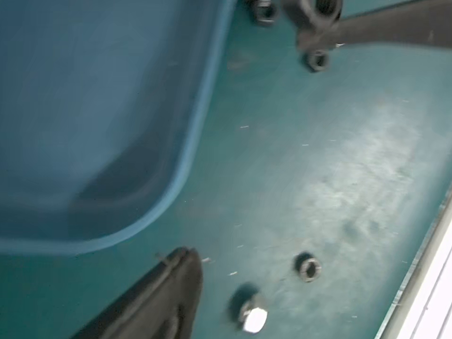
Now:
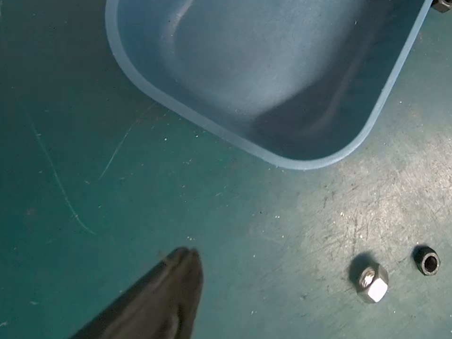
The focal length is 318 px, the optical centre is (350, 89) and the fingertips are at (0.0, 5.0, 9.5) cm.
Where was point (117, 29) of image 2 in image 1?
out of view
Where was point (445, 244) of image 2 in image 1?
[325, 244]
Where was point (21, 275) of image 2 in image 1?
out of view
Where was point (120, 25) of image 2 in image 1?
out of view
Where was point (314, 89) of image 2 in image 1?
[140, 144]
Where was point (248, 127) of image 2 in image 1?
[62, 215]
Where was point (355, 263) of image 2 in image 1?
[233, 302]
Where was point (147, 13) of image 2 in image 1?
out of view
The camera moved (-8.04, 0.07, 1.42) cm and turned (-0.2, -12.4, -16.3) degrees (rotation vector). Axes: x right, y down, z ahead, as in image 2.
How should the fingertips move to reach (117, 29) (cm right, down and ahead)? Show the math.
Same point in image 1: out of view, so can't triangulate
Depth ~ 16.5 cm
Right of the camera ~ -12.1 cm
Down from the camera ~ -2.9 cm
Offset = (right, down, depth) - fingertips = (-12.1, -2.9, 16.5) - (0.0, 5.0, 9.5) = (-12.1, -7.9, 7.0) cm
If I closed now, would that point be between the fingertips? no
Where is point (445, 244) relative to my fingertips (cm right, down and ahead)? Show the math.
Same point in image 1: (325, 244)
Lens distortion: small
Corrected for the turn = (325, 244) rotated by (0.2, 12.4, 16.3) degrees = (351, 238)
Shift in x = 351 - 445 = -94 px
Pixels from centre = 351 - 350 = 1 px
Depth = (focal length * move right - pixels from centre * move ahead) / shift = (318 * (-8.04) - 1 * 1.42) / (-94) = (-2556.72 - 1.42) / (-94) = -2558.14 / (-94) = 27.2 cm
Right of the camera ~ 8.1 cm
Down from the camera ~ 12.5 cm
Offset = (right, down, depth) - fingertips = (8.1, 12.5, 27.2) - (0.0, 5.0, 9.5) = (8.1, 7.5, 17.7) cm
If I closed now, would that point be between the fingertips? no
